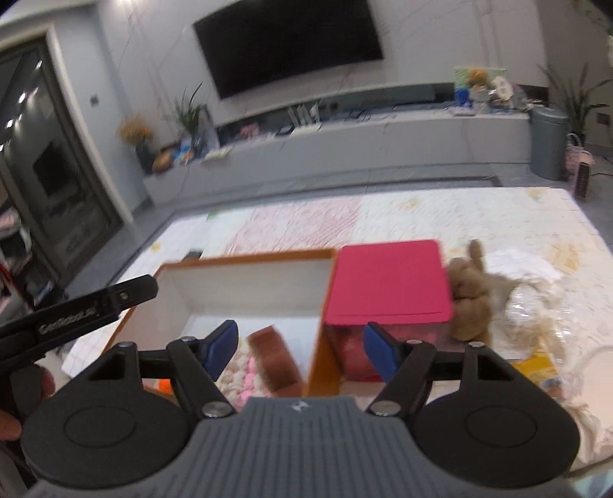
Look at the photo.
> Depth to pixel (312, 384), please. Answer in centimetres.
22
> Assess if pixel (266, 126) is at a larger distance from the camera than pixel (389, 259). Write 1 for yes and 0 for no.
1
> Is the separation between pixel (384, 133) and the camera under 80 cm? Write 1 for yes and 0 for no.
0
